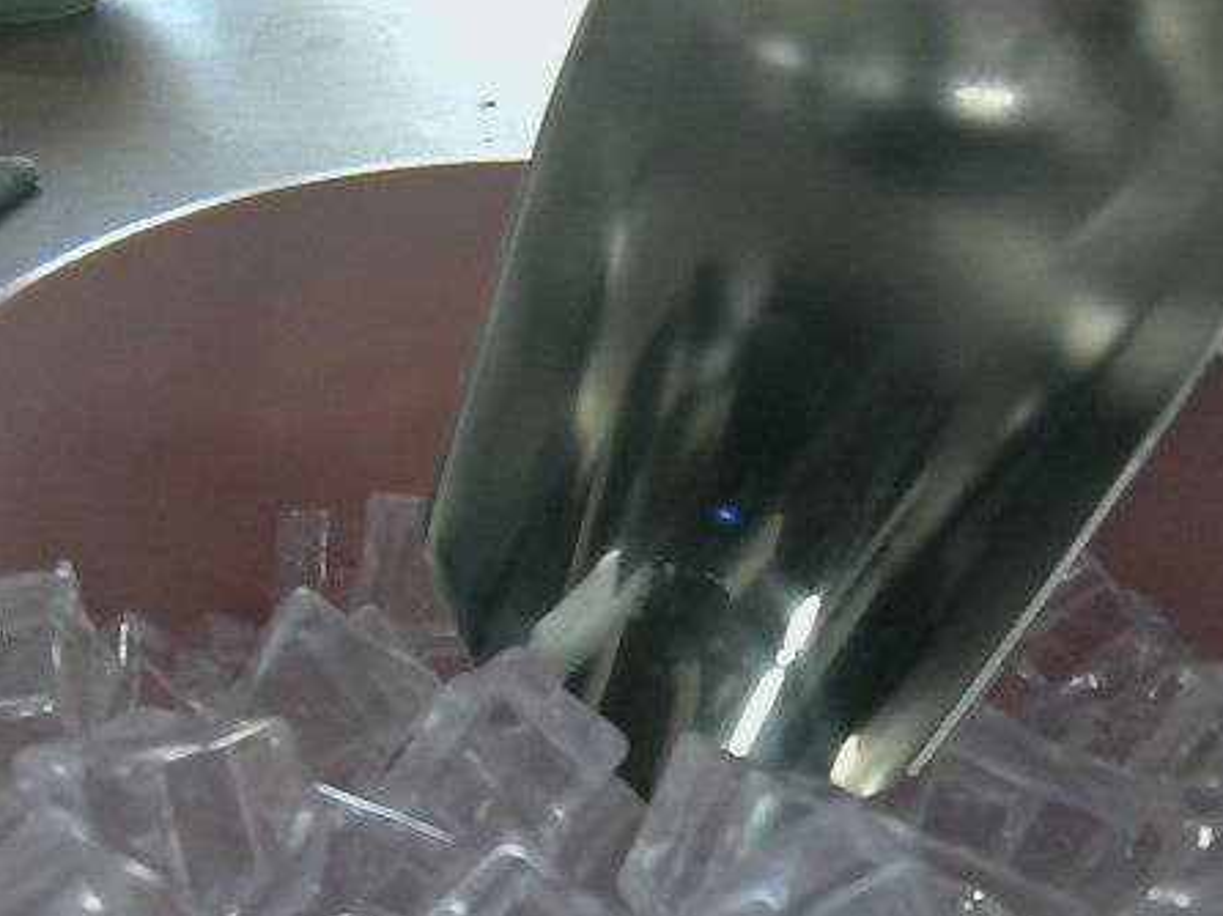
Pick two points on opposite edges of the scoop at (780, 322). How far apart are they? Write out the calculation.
Actual size ≈ 8.6 cm
Edges: (507, 238), (1155, 438)
Size in the image = √((1155 - 507)² + (438 - 238)²) = 678 px
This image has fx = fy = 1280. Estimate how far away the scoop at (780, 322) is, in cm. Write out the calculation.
Depth = focal length · actual size / size in the image = 1280 · 8.6 / 678 = 16.2 cm
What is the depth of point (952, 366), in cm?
16.0
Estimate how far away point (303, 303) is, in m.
0.230
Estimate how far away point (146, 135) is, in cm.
44.7
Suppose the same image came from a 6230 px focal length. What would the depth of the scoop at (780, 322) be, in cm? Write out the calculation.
Depth = focal length · actual size / size in the image = 6230 · 8.6 / 678 = 79.0 cm
